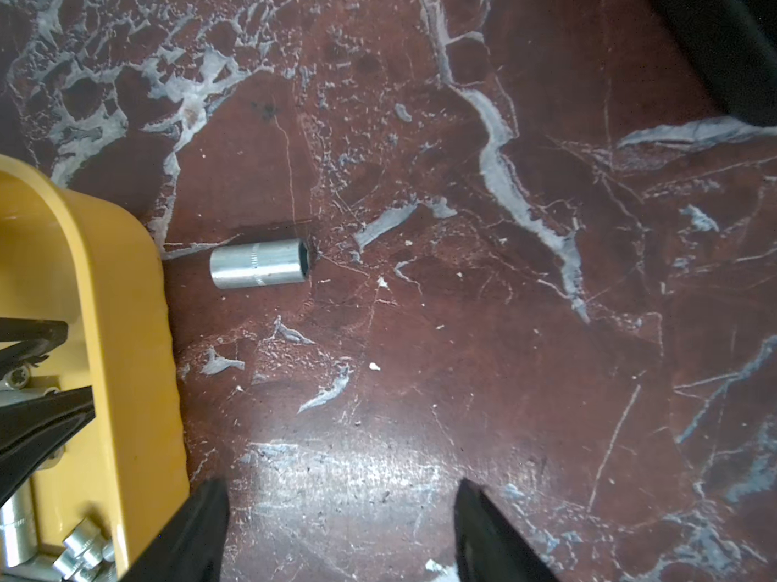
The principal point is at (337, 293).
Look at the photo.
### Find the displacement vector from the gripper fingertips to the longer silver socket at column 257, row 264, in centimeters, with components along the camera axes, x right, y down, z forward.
(-3.8, -6.1, 8.3)

